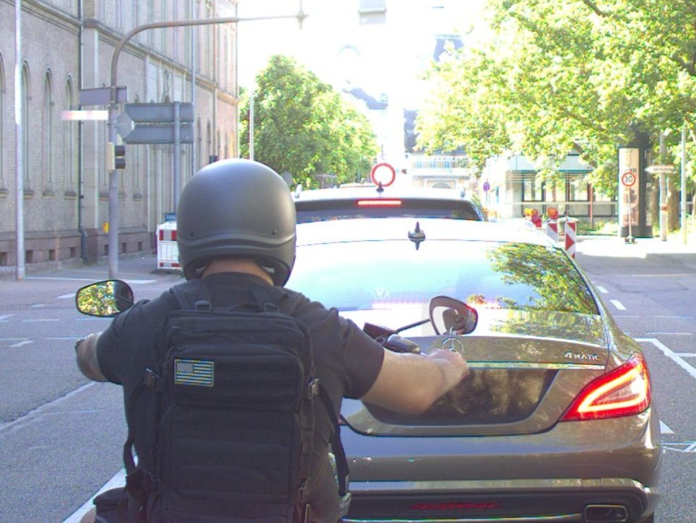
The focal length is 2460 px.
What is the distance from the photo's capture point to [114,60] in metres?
61.0

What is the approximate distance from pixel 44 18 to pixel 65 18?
651cm

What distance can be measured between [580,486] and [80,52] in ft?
163

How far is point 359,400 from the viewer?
5.14 metres

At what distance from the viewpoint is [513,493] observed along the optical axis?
9.04m

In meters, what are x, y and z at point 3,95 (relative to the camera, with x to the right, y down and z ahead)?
(-6.74, -3.23, 48.64)

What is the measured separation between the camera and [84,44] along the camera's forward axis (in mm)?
58301

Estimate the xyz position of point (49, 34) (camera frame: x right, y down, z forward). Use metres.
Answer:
(-6.47, -4.88, 53.72)

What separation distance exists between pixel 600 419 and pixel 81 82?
49.0 m

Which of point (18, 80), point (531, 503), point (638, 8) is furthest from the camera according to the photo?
point (638, 8)

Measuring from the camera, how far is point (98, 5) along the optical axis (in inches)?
2374

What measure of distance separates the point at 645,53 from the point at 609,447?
66.6 metres

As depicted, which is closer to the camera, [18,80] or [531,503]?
[531,503]

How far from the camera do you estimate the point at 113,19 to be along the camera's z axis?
61.0 meters

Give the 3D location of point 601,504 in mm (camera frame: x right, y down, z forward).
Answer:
(945, 901, 9165)

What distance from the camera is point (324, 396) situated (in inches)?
197

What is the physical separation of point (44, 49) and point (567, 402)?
134 ft

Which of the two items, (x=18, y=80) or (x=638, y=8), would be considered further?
(x=638, y=8)

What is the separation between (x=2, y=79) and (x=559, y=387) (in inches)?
1589

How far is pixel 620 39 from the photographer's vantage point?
255ft

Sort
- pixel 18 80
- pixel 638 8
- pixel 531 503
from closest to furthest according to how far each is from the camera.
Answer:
pixel 531 503 < pixel 18 80 < pixel 638 8

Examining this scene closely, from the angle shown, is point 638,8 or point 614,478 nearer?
point 614,478

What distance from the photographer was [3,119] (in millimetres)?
48656
